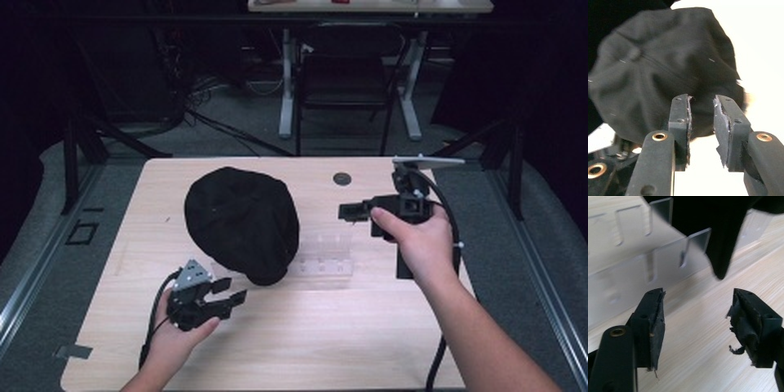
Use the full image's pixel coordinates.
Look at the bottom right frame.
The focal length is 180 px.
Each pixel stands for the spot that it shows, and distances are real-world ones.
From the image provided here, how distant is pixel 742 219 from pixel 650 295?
3.36 inches

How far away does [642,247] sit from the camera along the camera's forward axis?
0.22 meters

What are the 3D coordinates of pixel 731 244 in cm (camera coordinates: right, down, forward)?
(3.7, -4.0, 14.3)

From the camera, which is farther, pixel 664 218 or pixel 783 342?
pixel 664 218

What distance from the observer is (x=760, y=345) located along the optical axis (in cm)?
7.7

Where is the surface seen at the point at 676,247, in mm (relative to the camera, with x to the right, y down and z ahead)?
(-9, -42, 161)

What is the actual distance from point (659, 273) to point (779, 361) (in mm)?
127

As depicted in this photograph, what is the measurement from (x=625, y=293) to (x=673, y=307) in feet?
0.18

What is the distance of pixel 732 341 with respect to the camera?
0.601 ft

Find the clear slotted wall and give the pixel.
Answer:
[612,277]

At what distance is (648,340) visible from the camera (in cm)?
7.6

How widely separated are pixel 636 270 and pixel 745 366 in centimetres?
13.4

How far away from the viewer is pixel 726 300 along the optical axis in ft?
0.70

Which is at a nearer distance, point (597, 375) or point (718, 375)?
point (597, 375)

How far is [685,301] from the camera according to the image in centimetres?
20.2

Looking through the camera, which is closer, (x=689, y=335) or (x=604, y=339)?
(x=604, y=339)

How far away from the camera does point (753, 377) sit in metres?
0.17

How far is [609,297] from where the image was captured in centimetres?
14.8
